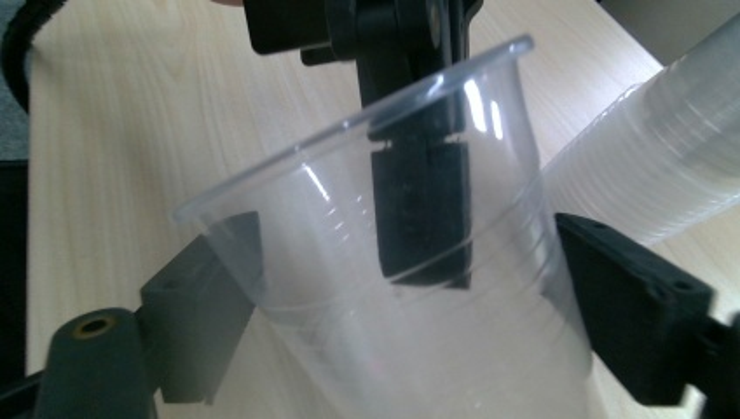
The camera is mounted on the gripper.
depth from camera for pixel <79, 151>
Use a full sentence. Relative to the camera, pixel <79, 151> sits at a depth of 0.187 metres.
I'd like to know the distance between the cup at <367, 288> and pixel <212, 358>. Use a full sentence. The cup at <367, 288> and pixel <212, 358> sit about 0.039 metres from each other.
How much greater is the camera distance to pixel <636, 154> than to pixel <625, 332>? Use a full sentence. Pixel <636, 154> is more remote from the camera than pixel <625, 332> by 0.096 metres.
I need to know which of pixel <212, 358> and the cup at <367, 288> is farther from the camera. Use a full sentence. When pixel <212, 358> and the cup at <367, 288> are compared by camera distance, the farther is the cup at <367, 288>.
